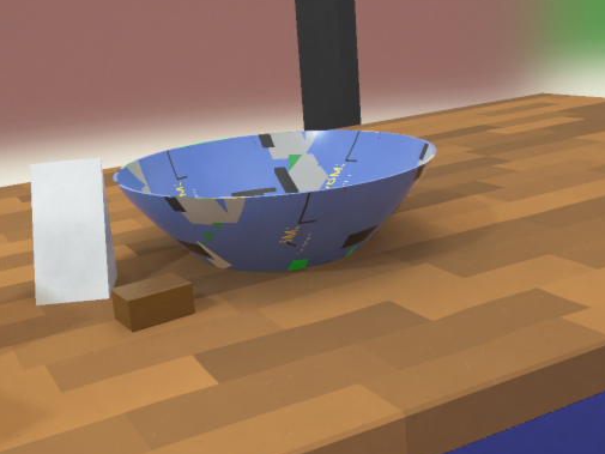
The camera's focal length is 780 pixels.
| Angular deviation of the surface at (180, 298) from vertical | 0° |
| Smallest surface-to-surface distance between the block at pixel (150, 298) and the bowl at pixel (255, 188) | 3.6cm |
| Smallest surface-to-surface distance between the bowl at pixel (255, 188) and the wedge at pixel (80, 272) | 0.9cm |
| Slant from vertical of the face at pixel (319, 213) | 36° |
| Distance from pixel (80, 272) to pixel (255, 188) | 21.1cm |
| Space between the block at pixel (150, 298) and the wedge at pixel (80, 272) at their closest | 4.0cm |
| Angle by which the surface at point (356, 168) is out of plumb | 39° |
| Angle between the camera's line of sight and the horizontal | 16° |
